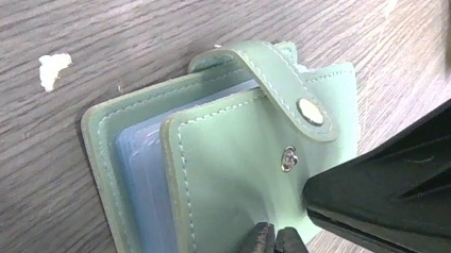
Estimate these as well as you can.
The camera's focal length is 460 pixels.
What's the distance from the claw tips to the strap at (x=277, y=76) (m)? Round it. 0.05 metres
